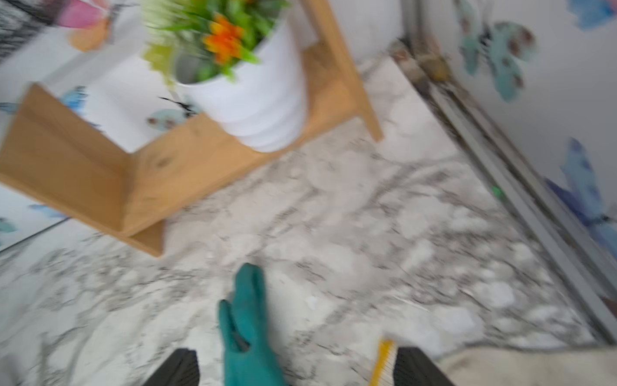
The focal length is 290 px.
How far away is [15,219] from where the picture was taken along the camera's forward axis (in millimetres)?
577

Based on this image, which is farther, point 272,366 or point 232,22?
point 272,366

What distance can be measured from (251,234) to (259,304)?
0.100m

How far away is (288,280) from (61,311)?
408 mm

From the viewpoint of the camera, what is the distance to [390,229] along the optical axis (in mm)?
333

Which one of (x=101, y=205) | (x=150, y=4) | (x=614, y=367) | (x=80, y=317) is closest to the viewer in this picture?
(x=614, y=367)

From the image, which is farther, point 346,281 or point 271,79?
point 346,281

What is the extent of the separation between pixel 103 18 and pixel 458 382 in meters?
0.549

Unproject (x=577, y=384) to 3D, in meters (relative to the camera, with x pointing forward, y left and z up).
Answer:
(0.222, -0.194, -0.130)

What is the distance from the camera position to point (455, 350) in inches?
10.24

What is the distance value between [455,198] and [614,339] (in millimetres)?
154

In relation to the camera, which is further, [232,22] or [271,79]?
[271,79]

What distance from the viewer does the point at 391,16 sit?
470 mm

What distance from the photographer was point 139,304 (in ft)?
1.316

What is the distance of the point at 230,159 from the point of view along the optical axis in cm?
36.7

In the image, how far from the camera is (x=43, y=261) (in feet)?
1.750

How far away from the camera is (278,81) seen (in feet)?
0.878

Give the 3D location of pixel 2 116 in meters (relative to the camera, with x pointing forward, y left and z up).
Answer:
(0.429, 0.484, 0.112)

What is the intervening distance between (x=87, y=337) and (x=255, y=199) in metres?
0.317

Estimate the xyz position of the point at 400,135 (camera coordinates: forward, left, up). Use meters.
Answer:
(0.388, -0.118, 0.069)

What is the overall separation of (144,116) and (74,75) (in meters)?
0.104

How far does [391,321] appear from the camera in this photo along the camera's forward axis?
288 millimetres

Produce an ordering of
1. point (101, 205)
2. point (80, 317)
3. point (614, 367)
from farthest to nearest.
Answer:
point (80, 317) → point (101, 205) → point (614, 367)
